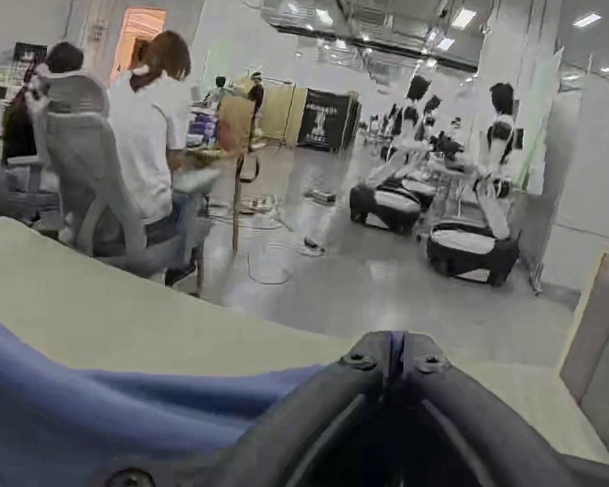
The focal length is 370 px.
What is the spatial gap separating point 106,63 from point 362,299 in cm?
739.9

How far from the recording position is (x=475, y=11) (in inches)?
211.87

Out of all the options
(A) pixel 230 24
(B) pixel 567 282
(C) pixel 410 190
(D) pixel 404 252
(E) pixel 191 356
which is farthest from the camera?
(A) pixel 230 24

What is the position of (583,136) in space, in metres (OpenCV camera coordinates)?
(2.029, -0.743, 2.120)

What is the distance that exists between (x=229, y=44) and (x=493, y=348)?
736.3 cm

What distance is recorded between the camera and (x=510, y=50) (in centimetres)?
440.9

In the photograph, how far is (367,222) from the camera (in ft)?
11.788

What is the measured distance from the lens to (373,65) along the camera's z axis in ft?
23.437

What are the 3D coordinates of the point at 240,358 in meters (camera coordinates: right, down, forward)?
(-0.158, 0.268, 0.863)

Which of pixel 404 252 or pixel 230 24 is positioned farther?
pixel 230 24

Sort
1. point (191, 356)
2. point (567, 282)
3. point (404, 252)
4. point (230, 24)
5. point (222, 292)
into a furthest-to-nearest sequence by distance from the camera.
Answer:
point (230, 24) → point (404, 252) → point (567, 282) → point (222, 292) → point (191, 356)

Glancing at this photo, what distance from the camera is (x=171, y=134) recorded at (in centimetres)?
132.3

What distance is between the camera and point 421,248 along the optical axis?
3.242m

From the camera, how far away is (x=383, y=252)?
302.9cm

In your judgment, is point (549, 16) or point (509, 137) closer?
point (509, 137)

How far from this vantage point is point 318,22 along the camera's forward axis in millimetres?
7184

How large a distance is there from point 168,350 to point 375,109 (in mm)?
7134

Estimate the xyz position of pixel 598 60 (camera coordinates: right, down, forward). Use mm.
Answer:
(6233, -3841, 5571)

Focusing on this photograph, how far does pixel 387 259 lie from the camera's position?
288.2 cm

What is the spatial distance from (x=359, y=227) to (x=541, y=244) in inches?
65.80

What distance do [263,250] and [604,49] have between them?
8082 mm

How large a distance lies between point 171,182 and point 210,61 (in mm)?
6398

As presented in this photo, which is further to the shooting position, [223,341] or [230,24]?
[230,24]
